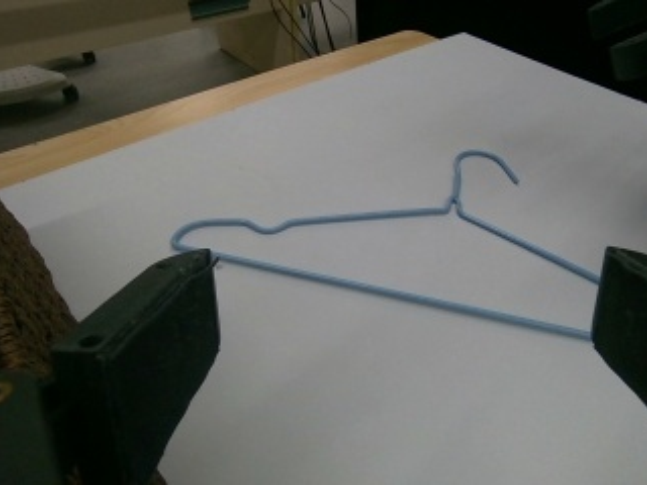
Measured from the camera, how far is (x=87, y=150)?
1.511 ft

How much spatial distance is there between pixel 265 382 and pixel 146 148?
277 mm

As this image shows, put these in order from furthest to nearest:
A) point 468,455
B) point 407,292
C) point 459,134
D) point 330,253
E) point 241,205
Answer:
point 459,134
point 241,205
point 330,253
point 407,292
point 468,455

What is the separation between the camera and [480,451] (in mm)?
222

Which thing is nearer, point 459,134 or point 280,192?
point 280,192

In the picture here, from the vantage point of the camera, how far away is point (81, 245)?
337 mm

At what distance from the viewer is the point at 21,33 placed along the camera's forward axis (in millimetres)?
1209

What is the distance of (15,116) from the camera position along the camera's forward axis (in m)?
1.67

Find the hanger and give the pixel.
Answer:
[387,294]

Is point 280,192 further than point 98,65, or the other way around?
point 98,65

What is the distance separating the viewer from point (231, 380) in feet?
0.84

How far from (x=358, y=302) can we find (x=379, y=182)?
0.436 ft

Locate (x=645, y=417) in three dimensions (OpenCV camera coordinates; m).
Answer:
(0.181, 0.098, 0.230)

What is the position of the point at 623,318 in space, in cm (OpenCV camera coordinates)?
(5.9, 1.5, 8.1)

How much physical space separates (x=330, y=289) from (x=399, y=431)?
0.344 ft

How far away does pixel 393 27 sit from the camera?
1.33 metres

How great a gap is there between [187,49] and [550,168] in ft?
6.83

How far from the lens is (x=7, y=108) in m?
1.71
